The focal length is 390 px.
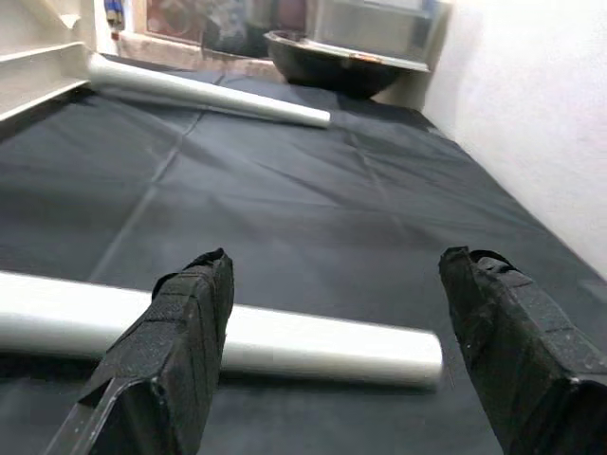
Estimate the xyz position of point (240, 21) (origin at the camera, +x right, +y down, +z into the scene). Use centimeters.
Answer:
(-17.3, -54.5, 102.9)

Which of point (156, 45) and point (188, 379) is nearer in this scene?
point (188, 379)

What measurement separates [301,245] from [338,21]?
697mm

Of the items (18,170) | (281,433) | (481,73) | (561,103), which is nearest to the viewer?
(281,433)

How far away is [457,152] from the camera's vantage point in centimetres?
70.1

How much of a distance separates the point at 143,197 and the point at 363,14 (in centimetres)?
71.3

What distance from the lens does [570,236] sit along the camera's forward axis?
0.465 metres

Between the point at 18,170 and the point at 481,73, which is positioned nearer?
the point at 18,170

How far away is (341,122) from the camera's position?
71.4cm

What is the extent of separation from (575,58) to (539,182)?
0.168 m

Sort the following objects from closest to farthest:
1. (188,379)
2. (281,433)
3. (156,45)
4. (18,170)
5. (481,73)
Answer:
(188,379)
(281,433)
(18,170)
(481,73)
(156,45)

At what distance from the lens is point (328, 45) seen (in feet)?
2.867

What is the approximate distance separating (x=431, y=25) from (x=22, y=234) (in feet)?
2.962

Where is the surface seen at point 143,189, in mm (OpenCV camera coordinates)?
(-158, -34, 374)

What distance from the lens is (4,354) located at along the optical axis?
191mm

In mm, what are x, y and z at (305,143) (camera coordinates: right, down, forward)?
(2, -120, 574)

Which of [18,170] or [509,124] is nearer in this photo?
[18,170]

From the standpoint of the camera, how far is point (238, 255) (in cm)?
30.9

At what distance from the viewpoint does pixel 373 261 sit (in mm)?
338

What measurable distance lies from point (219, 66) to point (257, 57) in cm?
11.0

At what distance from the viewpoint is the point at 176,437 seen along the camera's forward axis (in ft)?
0.216

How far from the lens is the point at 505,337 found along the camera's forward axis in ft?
0.239

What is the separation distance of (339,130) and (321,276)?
16.39 inches
